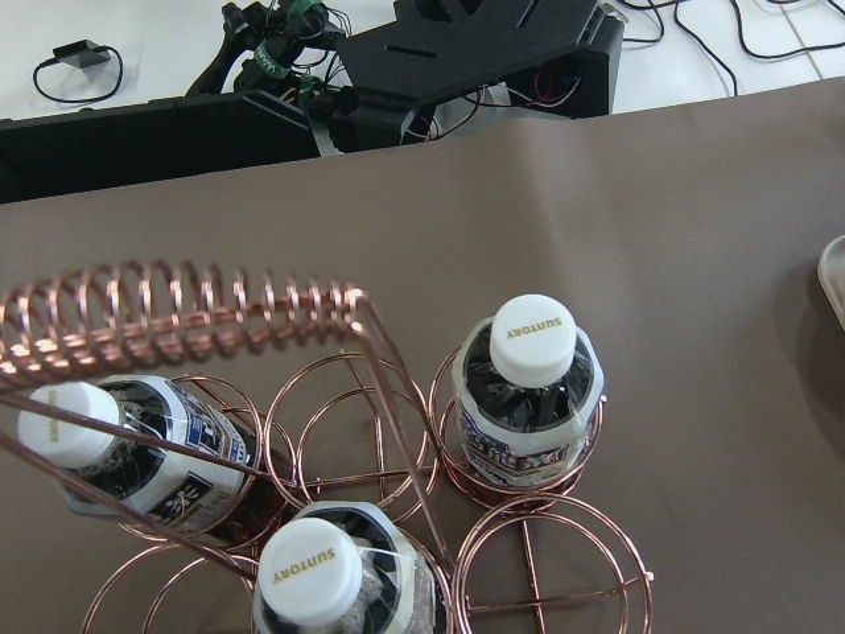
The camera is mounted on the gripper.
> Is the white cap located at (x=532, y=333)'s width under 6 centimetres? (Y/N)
Y
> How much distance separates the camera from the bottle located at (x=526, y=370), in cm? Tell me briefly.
That's 22.0 centimetres.
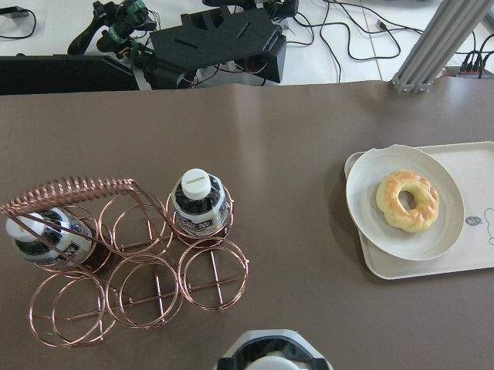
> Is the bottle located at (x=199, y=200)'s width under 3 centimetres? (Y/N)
N
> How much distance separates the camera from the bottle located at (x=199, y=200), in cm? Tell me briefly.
That's 37.8 centimetres.
